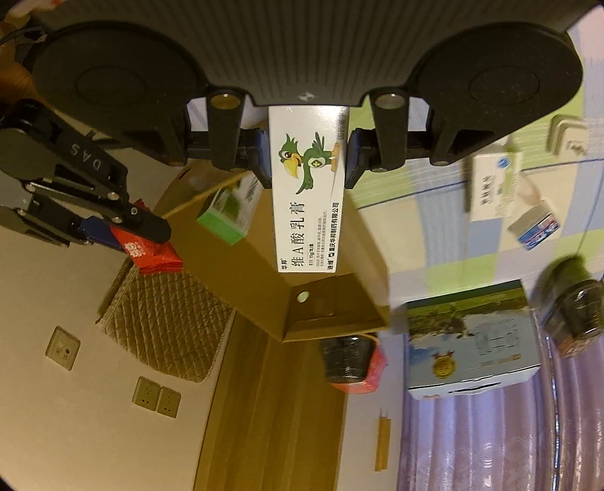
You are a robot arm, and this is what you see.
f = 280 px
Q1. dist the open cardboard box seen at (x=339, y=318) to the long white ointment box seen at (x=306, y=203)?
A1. Straight line: 0.374 m.

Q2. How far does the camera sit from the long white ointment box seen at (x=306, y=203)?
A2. It's roughly 0.150 m from the lens.

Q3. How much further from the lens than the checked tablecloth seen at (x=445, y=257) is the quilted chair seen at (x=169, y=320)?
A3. 0.292 m farther.

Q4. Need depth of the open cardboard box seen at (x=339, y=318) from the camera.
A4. Maybe 0.490 m.

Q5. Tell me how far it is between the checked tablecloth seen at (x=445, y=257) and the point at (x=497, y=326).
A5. 0.191 m or so.

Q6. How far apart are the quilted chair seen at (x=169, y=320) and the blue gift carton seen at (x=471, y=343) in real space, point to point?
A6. Around 0.802 m, point to point.

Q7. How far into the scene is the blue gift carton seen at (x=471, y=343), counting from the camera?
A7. Roughly 0.466 m.

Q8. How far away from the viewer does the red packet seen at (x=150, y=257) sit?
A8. About 0.188 m from the camera.

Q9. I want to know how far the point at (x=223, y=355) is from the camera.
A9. Roughly 1.001 m from the viewpoint.

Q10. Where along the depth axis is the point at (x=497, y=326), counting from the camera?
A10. 0.457 m or so.

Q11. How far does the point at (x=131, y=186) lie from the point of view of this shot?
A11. I'd estimate 0.801 m.

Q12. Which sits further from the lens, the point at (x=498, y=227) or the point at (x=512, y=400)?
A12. the point at (x=512, y=400)

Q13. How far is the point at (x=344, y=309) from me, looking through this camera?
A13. It's about 0.499 m away.

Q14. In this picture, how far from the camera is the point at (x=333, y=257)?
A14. I'd say 0.175 m.

